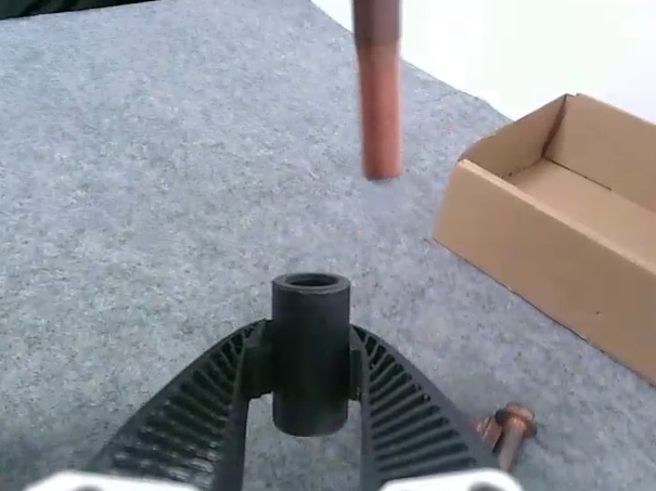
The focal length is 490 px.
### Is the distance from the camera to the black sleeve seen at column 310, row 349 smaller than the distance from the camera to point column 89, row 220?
Yes

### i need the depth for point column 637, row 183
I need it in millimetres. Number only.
413

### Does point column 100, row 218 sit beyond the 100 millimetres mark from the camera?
Yes

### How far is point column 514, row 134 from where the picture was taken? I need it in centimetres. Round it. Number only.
38

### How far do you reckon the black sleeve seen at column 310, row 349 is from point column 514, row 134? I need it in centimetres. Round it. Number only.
32

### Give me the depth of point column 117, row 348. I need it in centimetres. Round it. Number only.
26

